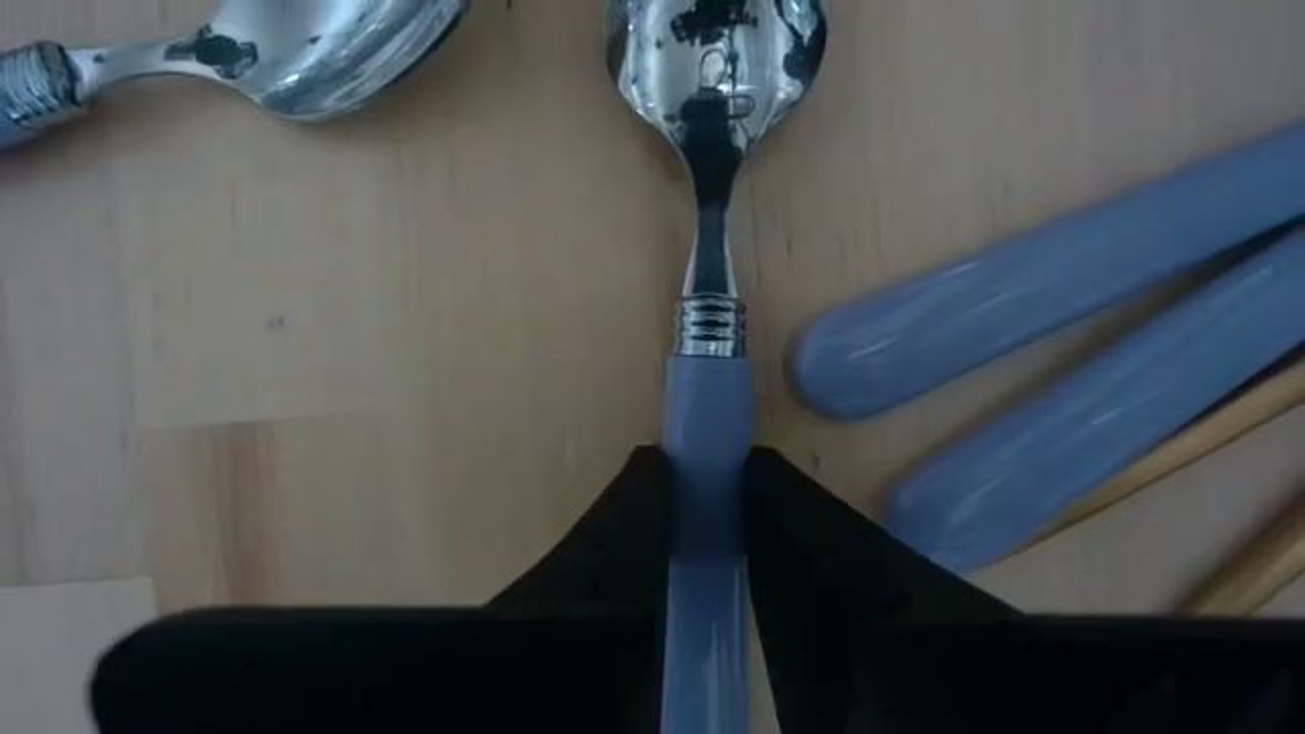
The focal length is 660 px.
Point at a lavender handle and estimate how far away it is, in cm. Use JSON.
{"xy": [908, 337], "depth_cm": 8.4}
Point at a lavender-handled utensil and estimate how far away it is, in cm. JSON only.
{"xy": [714, 62], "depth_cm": 8.4}
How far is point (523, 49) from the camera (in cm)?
8.4
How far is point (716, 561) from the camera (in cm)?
9.0
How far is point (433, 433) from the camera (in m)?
0.089
